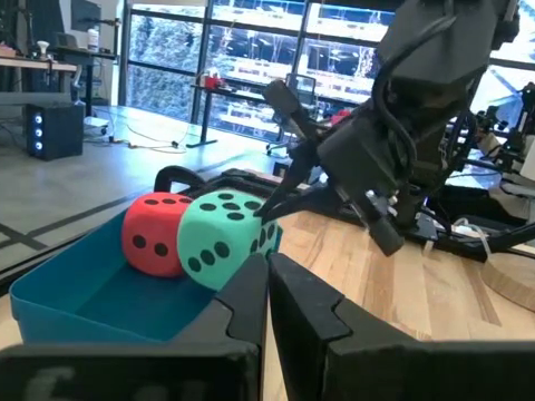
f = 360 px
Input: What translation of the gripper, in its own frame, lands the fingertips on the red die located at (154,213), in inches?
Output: 4.0 inches left, 3.6 inches down, 10.8 inches forward.
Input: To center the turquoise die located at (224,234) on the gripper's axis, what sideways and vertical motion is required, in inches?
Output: 0.9 inches left, 3.6 inches down.
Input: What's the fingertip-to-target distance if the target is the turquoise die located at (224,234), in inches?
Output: 9.5 inches.
